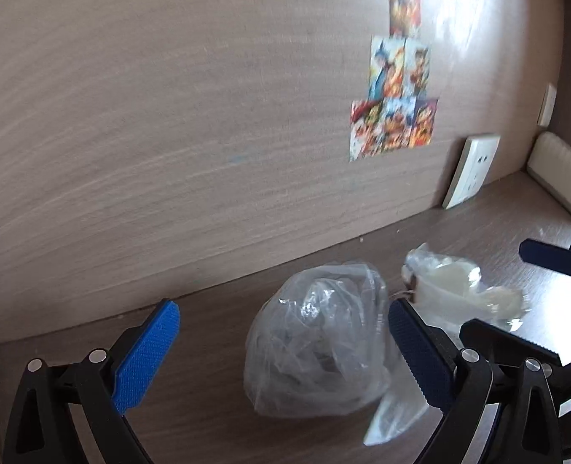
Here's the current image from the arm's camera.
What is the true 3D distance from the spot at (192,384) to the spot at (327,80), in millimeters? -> Around 194 mm.
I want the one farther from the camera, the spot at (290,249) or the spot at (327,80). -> The spot at (290,249).
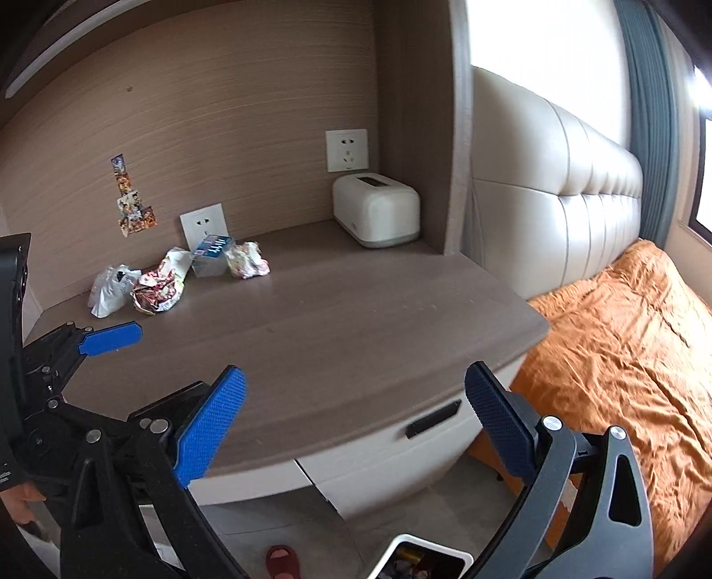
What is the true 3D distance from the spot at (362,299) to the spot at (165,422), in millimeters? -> Around 286 mm.
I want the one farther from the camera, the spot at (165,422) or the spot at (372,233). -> The spot at (372,233).
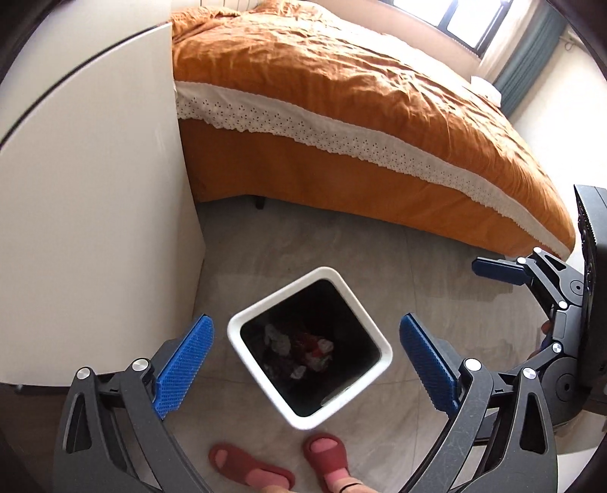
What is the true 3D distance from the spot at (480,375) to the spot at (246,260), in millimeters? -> Around 678 mm.
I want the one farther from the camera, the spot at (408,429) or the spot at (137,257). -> The spot at (408,429).
